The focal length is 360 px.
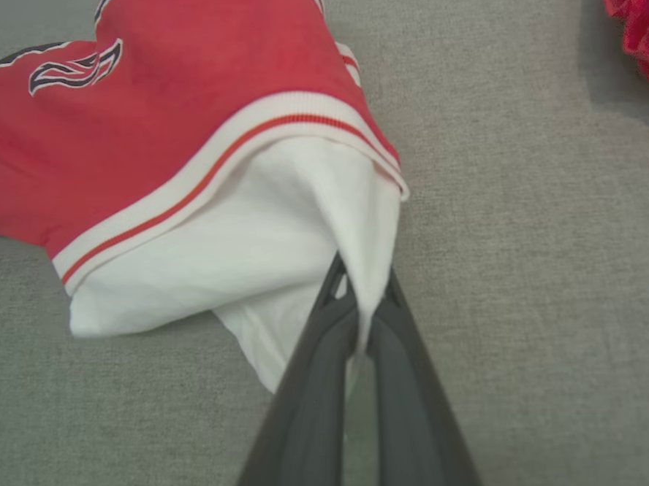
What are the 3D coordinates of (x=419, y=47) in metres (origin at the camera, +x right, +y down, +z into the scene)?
(0.050, -0.105, 0.182)

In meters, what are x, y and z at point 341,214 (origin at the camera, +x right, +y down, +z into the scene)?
(0.005, -0.008, 0.094)

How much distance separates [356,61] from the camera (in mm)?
183

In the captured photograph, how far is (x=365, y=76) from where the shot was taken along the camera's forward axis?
0.18 metres

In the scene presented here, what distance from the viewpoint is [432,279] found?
141 millimetres

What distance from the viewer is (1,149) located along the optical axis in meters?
0.19

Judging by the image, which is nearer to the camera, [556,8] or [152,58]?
[152,58]

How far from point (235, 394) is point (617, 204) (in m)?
0.17

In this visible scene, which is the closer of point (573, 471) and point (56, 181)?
point (573, 471)

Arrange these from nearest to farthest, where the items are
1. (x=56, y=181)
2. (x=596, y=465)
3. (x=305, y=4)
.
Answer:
(x=596, y=465)
(x=305, y=4)
(x=56, y=181)

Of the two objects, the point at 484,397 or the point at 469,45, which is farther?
the point at 469,45

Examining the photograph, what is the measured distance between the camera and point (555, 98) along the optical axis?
0.510 feet

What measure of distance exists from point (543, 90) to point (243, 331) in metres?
0.17

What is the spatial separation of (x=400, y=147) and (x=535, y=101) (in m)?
0.07

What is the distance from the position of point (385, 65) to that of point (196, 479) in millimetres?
205

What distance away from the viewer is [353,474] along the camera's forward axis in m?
0.12

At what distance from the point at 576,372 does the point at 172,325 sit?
0.16m

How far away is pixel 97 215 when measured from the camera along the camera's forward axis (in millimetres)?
153

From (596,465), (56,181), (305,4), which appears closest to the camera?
(596,465)

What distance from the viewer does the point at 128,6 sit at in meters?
0.16

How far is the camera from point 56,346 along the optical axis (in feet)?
0.56

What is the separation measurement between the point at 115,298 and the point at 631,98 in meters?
0.24

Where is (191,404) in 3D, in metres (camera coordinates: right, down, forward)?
(-0.053, 0.064, 0.149)
